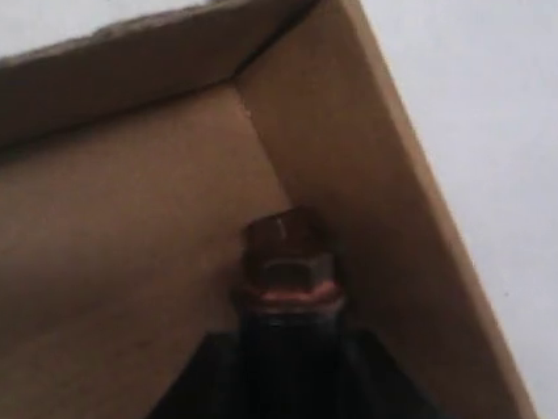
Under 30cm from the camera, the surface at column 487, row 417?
yep
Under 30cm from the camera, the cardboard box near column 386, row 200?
yep
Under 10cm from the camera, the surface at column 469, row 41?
nope
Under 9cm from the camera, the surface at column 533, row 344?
nope
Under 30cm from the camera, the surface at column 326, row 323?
yep
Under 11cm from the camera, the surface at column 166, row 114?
nope
